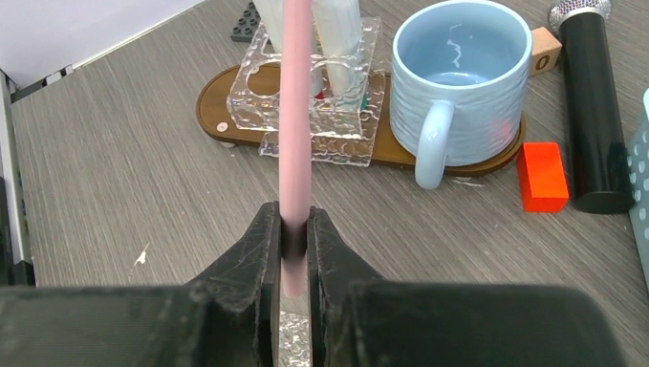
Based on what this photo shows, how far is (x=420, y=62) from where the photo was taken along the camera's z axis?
13.62 inches

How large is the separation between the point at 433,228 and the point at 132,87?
1.276 feet

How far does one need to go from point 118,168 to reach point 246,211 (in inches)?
6.31

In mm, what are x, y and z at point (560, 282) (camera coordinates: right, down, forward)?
(167, 70, 303)

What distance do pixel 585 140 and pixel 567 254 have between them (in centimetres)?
9.0

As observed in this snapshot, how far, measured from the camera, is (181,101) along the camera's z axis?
46.2cm

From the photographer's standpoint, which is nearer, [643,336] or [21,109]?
[643,336]

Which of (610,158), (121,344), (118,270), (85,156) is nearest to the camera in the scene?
(121,344)

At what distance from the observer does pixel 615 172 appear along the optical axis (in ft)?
1.00

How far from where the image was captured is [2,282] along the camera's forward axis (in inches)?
14.20

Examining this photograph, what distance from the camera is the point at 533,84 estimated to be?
396 millimetres

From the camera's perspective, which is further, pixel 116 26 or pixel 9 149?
pixel 116 26

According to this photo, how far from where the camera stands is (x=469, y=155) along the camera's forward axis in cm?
31.5

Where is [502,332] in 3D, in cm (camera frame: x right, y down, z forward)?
(1.3, 1.1, 3.3)

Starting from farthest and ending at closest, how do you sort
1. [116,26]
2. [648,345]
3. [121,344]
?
1. [116,26]
2. [648,345]
3. [121,344]

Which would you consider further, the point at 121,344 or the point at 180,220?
the point at 180,220

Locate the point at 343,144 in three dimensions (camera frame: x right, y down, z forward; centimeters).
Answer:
(1.5, -3.2, 34.4)

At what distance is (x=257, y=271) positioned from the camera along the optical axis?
0.282 ft

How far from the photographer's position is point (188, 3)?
0.63 m

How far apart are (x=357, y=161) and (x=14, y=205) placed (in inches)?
14.39

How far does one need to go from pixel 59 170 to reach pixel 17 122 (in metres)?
0.12

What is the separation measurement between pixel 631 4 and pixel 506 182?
0.845 feet

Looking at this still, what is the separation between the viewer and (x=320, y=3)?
0.27m
